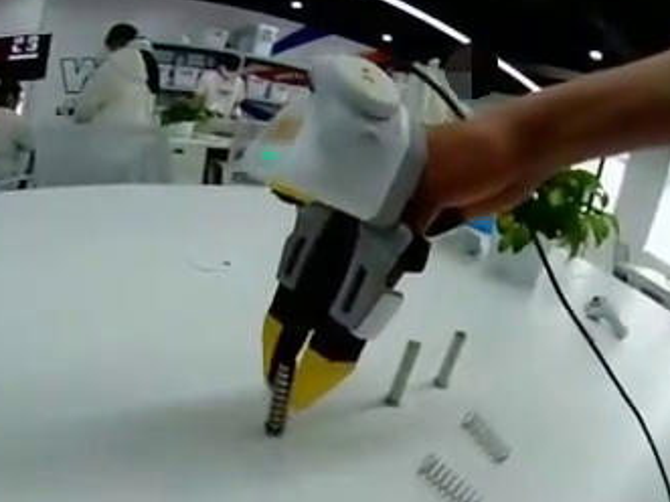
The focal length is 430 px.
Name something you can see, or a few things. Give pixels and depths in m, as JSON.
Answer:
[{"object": "coiled spring", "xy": [282, 399], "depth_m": 0.269}]

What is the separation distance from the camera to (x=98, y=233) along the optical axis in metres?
0.62

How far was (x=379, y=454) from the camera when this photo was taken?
0.28 m

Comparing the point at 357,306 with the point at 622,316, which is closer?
the point at 357,306

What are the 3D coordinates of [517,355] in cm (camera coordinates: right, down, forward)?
(24.5, 12.8, 52.3)

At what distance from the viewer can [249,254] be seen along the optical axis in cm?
65.0

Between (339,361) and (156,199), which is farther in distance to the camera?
(156,199)

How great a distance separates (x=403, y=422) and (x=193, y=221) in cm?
58.0

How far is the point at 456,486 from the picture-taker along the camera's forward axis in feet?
0.86

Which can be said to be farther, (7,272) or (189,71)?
(189,71)

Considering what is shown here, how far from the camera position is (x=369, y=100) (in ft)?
0.58

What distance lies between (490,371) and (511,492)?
0.653 ft

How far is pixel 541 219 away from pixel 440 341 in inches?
19.63

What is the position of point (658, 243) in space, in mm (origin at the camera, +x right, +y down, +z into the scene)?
(4070, -391, 4324)

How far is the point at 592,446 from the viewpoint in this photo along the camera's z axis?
0.35 m

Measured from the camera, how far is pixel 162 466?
0.730 ft

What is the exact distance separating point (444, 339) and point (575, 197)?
0.53 meters

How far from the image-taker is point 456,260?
955mm
